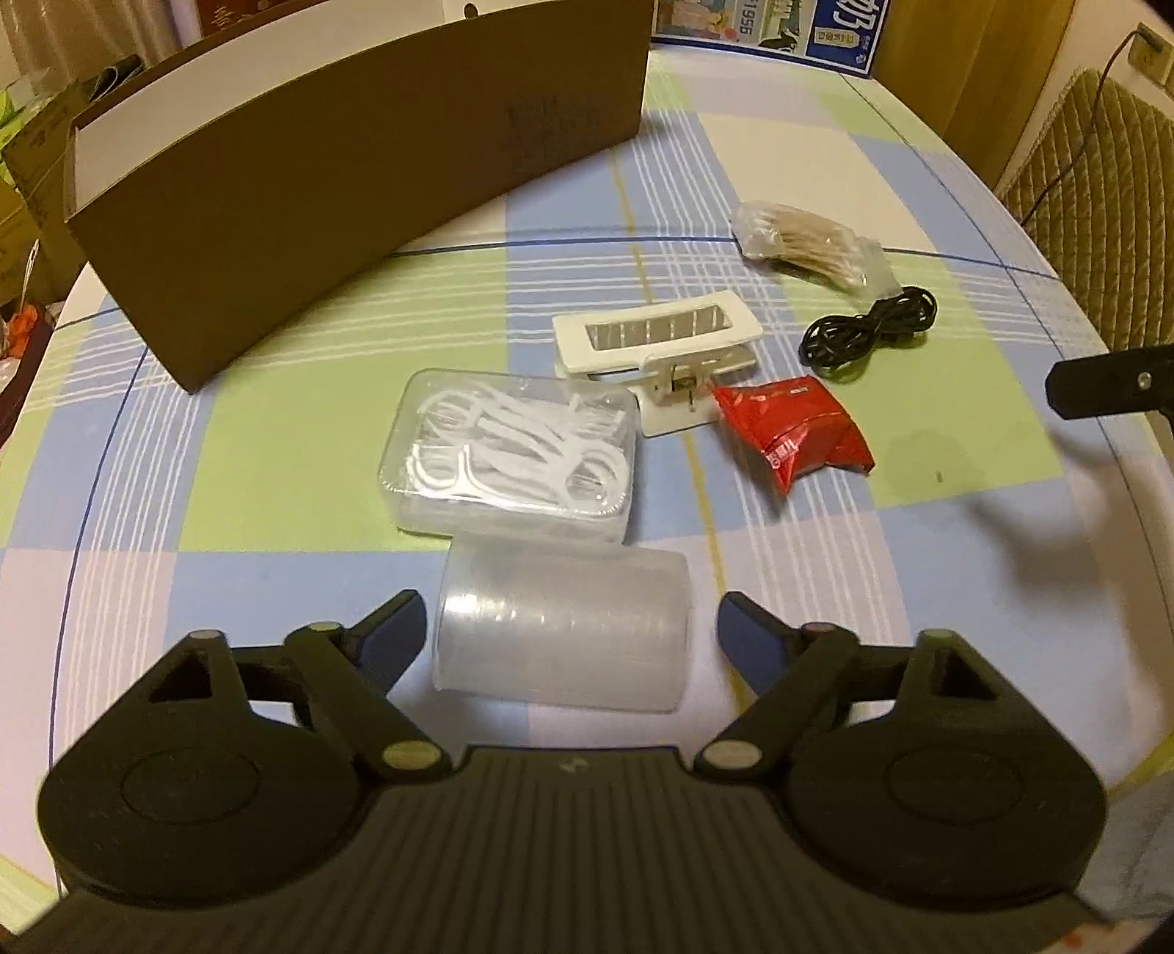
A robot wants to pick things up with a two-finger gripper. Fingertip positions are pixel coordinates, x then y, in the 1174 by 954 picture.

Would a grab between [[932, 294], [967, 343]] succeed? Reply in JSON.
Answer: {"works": false, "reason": "misses"}

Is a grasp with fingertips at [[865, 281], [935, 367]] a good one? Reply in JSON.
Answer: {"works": false, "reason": "blocked"}

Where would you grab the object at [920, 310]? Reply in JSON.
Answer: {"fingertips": [[844, 305], [894, 363]]}

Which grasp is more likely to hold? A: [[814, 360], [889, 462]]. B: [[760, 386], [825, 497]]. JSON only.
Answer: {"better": "B", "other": "misses"}

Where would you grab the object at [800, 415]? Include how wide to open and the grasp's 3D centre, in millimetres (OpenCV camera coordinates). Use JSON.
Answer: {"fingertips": [[687, 428], [882, 447]], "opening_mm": 89, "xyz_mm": [89, -12, 211]}

